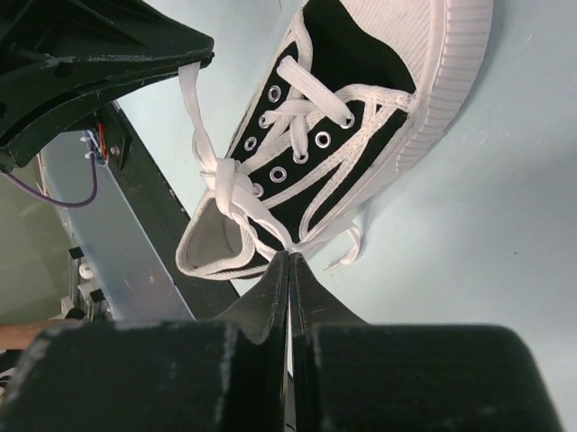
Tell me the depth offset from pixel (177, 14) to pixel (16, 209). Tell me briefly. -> About 1.21 metres further away.
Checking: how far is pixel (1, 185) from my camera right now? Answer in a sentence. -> Pixel (1, 185) sits about 1.44 metres away.
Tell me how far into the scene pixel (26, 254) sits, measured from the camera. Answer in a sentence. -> That's 1.67 metres.
